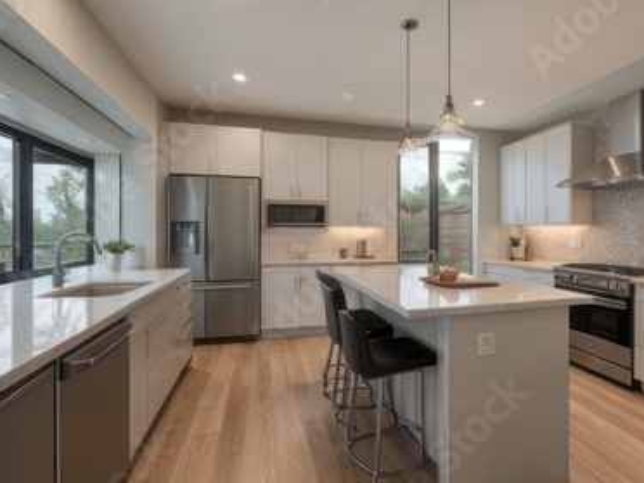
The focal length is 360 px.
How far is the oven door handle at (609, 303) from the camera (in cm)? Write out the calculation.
Edge pixels: (592, 301), (627, 306)
True size: about 30.8 cm
Apparent size = sqrt((627 - 592)^2 + (306 - 301)^2) = 35 px
Depth = focal length * true size / apparent size = 360 * 30.8 / 35 = 316.8 cm
